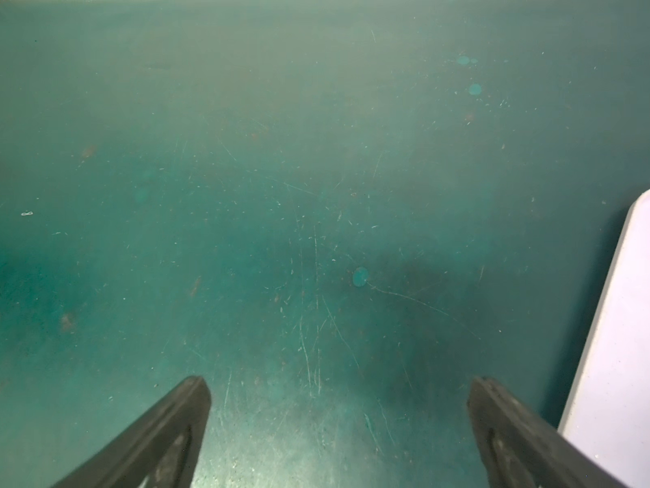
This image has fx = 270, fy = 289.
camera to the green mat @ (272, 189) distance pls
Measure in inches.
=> 10.6
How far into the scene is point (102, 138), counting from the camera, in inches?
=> 13.2
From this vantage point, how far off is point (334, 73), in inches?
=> 12.7
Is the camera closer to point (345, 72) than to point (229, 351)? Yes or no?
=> no
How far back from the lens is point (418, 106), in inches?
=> 11.2
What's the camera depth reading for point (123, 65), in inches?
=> 15.4
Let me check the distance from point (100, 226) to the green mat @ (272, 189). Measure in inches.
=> 7.0
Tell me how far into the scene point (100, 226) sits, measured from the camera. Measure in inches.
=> 11.1
